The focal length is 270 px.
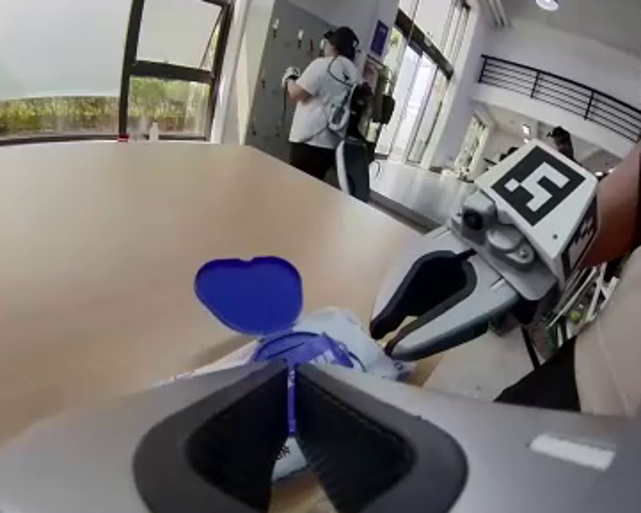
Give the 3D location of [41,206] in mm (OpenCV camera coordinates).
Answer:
(-488, -77, 320)

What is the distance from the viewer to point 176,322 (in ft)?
0.85

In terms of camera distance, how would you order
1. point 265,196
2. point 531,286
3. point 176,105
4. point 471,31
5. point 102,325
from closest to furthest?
point 531,286, point 102,325, point 265,196, point 176,105, point 471,31

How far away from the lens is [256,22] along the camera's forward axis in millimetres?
1879

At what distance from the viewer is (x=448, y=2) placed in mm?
4313

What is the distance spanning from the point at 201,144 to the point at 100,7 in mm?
2216

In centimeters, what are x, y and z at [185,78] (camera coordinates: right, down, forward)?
(-138.8, -186.0, 222.4)

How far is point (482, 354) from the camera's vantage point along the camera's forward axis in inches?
62.28

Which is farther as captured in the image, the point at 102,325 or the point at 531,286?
the point at 102,325

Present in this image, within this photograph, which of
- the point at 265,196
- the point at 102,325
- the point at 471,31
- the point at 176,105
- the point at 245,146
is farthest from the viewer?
the point at 471,31

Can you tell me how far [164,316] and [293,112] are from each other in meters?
2.81

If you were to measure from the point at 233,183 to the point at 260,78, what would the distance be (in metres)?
2.05

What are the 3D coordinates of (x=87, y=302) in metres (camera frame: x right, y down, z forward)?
(-0.253, 0.057, 0.231)

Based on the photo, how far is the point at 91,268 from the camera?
27.0 cm

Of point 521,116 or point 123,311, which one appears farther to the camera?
point 521,116

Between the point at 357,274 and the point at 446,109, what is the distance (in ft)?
25.58

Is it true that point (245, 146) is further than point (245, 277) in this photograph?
Yes

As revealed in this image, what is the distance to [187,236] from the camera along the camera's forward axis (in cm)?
39.5

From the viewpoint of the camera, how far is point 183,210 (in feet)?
1.52

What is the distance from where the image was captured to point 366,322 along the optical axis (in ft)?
1.20

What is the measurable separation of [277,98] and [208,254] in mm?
2516

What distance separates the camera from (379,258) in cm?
53.2

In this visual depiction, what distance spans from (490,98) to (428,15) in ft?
12.04
